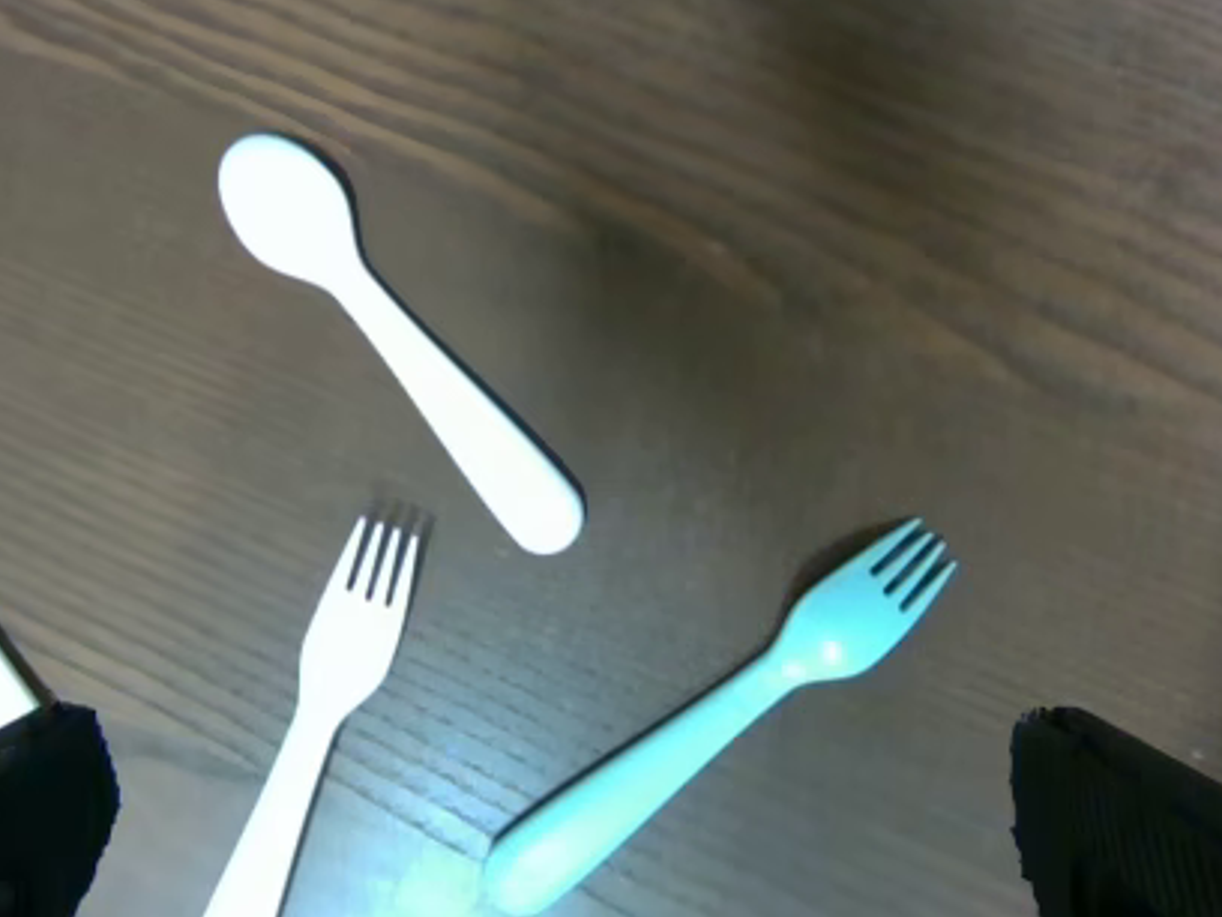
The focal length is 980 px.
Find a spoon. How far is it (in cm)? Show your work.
Position in the image: (286, 202)
Edges: (231, 146), (579, 526)
Size in pixels = sqrt((579 - 231)^2 + (526 - 146)^2) = 515 px
Physical size ≈ 15.9 cm
Distance = focal length * physical size / size in pixels = 980 * 15.9 / 515 = 30.3 cm
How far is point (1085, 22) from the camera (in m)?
0.292
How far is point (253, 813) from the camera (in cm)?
27.9
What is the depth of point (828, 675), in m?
0.266
